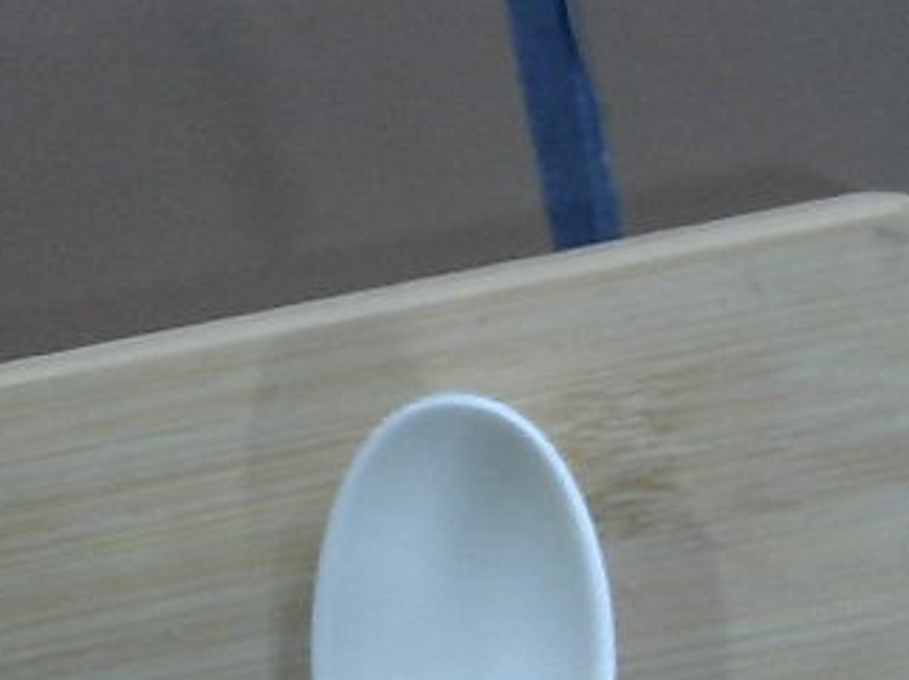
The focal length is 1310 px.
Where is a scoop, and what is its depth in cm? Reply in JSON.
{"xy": [461, 585], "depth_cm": 14.7}
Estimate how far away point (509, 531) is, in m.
0.148
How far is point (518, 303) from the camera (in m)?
0.158
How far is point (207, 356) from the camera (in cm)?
15.8
